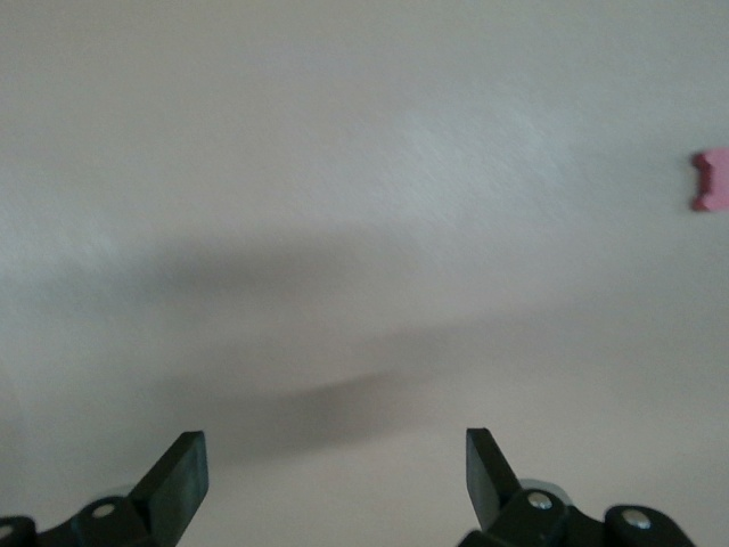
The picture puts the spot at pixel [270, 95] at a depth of 21.9 cm.
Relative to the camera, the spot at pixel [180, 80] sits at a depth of 21.6 cm.
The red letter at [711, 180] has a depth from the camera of 23.2 cm.
